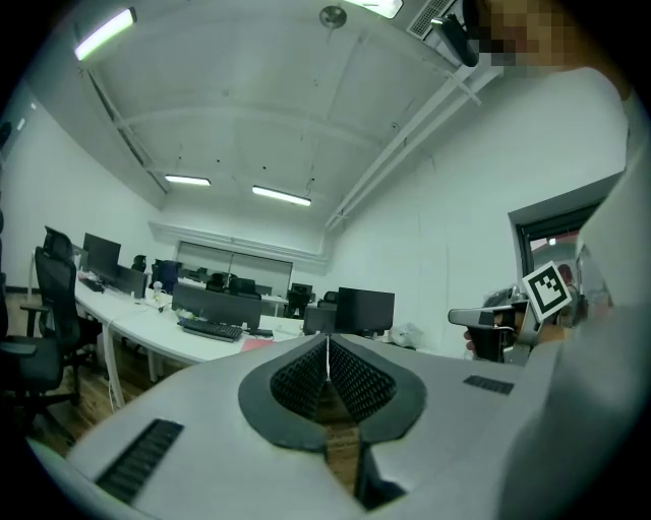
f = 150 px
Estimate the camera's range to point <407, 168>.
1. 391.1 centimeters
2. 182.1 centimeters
2

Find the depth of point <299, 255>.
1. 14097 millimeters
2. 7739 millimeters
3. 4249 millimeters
3

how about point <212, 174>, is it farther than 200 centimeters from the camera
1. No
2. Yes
2

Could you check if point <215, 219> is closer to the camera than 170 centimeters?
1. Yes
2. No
2

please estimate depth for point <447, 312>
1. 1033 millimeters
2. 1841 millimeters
1

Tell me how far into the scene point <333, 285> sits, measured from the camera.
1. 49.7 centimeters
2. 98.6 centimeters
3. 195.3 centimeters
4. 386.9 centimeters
4

